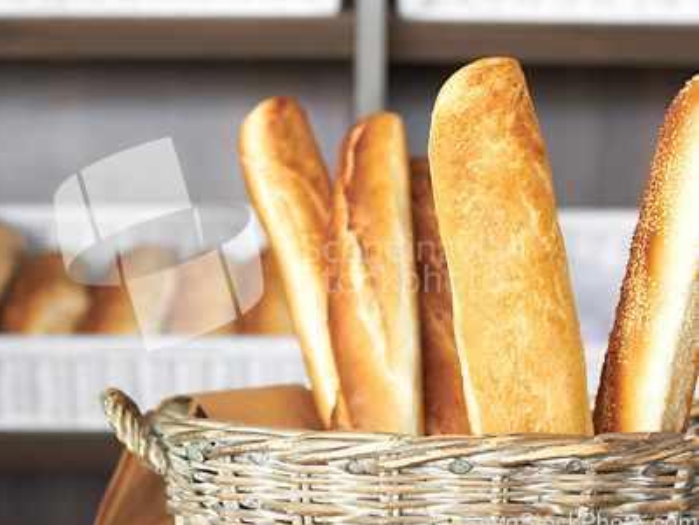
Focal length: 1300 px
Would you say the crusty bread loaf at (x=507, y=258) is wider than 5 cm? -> yes
